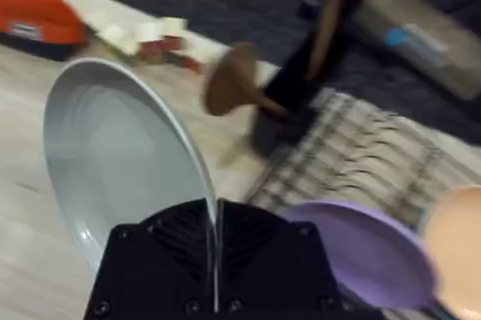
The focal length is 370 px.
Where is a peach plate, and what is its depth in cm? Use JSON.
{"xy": [478, 256], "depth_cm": 46.3}
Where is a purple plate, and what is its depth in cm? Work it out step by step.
Position in the image: (371, 251)
Edge pixels: (301, 204), (433, 298)
Size in pixels = sqrt((433 - 301)**2 + (298 - 204)**2) = 162 px
Actual size ~ 16.0 cm
Distance = focal length * actual size / size in pixels = 370 * 16.0 / 162 = 36.5 cm
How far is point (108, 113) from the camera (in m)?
0.215
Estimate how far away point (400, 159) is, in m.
0.547
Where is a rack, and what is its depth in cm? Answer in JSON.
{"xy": [357, 160], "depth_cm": 53.8}
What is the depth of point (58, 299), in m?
0.433
